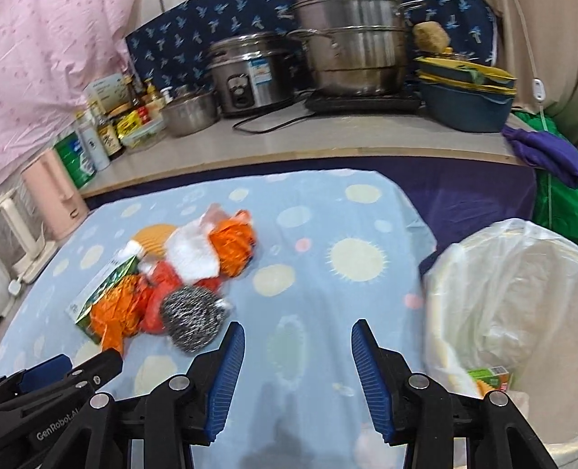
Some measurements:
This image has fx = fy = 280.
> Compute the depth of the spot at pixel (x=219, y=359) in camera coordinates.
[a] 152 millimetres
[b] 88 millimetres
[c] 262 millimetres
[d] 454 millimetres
[b] 88 millimetres
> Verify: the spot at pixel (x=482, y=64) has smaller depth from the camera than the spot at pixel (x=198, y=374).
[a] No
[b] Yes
[a] No
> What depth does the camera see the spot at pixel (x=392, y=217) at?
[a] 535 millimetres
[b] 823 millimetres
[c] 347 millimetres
[c] 347 millimetres
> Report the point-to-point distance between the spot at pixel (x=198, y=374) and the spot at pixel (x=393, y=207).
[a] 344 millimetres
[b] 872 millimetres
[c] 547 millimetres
[a] 344 millimetres
